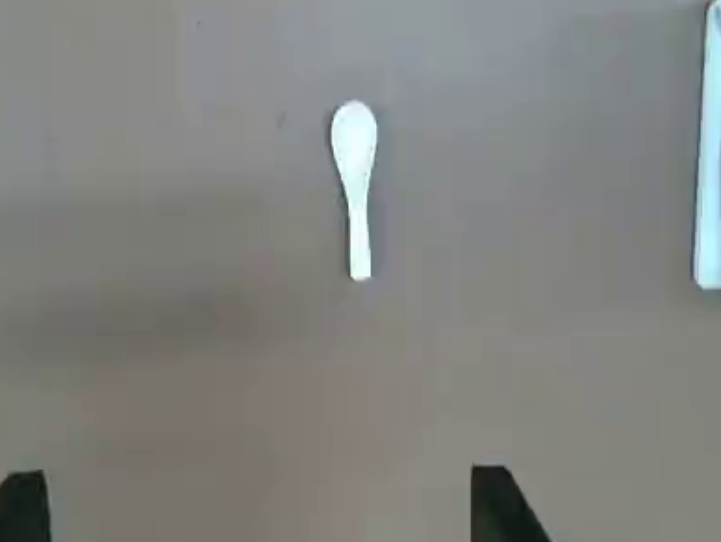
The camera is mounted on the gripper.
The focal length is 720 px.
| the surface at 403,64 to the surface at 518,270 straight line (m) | 0.198 |
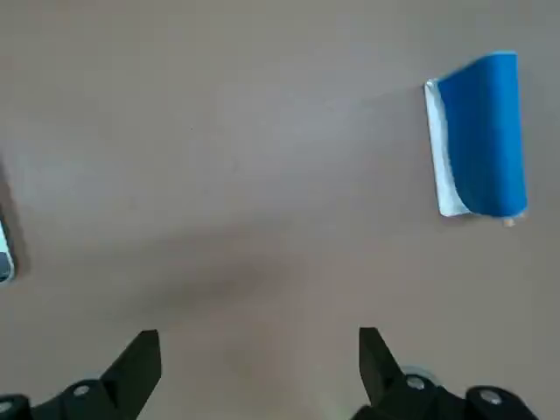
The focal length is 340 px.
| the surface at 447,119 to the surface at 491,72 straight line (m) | 0.120 |
